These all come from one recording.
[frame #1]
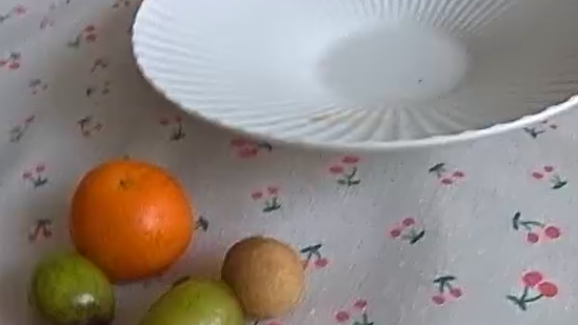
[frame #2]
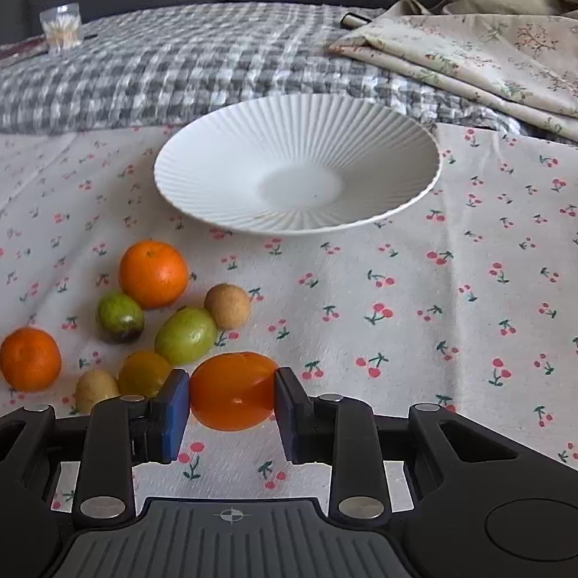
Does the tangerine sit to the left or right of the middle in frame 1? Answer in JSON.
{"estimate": "left"}
